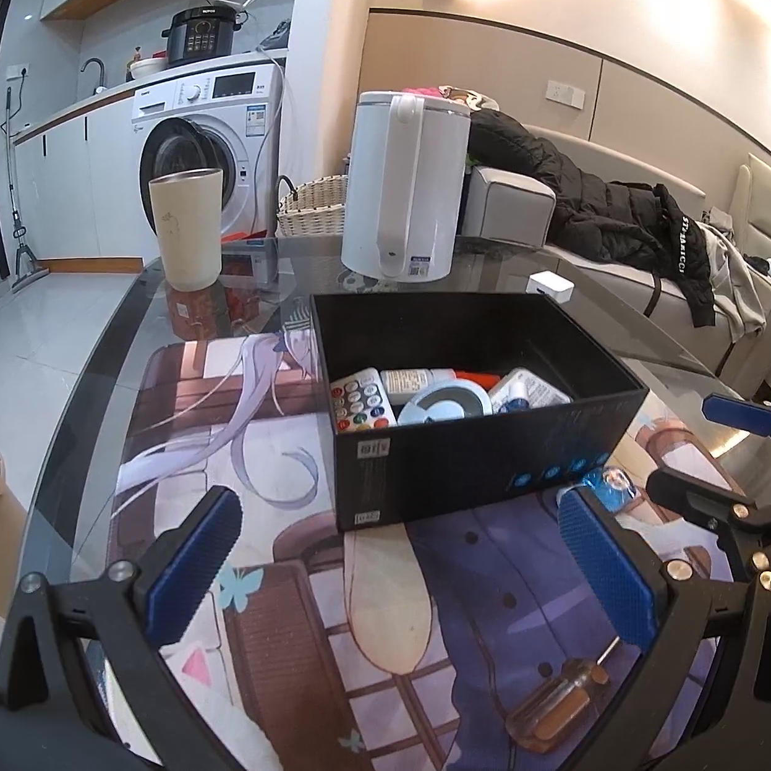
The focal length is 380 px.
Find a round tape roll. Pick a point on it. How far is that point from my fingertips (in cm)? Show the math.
Where the fingertips would meet: pixel (400, 477), depth ≈ 13.1 cm
Round tape roll: pixel (445, 404), depth ≈ 21.6 cm
Ahead = object depth - fingertip depth = 21.6 - 13.1 = 8.5 cm
Right of the fingertips ≈ 2.5 cm
Down from the fingertips ≈ -2.0 cm
Straight-line distance = √(ahead² + right² + down²) = √(8.5² + 2.5² + (-2.0)²) = 9.1 cm
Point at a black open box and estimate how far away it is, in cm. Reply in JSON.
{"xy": [484, 468], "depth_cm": 17.7}
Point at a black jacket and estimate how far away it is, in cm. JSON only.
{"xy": [608, 209], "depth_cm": 103.7}
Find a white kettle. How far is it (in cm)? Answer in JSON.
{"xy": [400, 184], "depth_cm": 32.3}
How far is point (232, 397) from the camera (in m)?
0.247
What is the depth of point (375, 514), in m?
0.175
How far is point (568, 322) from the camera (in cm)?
24.5
